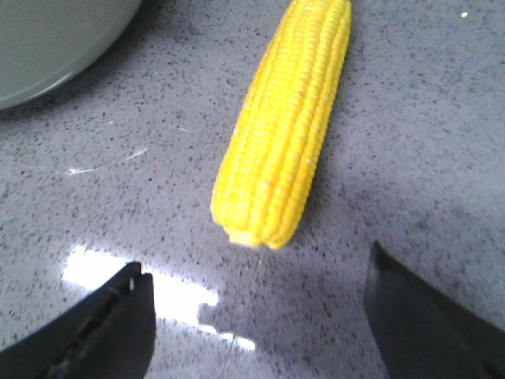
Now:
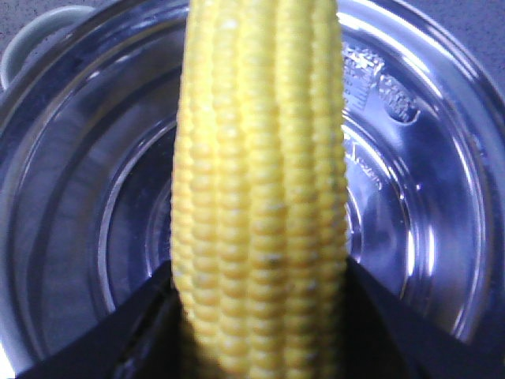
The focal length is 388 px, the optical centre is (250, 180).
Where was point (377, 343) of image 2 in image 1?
on the gripper
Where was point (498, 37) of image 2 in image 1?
out of view
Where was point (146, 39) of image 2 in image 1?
out of view
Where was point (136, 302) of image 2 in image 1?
on the gripper
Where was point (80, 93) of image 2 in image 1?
out of view
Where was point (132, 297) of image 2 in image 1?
on the gripper
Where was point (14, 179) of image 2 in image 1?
out of view
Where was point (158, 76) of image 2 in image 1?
out of view
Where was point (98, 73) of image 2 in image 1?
out of view
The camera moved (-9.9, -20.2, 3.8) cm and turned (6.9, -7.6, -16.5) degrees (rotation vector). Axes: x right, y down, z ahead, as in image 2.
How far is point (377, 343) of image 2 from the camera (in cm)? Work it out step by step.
Match in image 1: it moves with the camera, so can't triangulate
Estimated depth ≈ 7.9 cm
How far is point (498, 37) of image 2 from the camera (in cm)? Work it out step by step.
Match in image 1: out of view, so can't triangulate
Estimated depth ≈ 33.0 cm
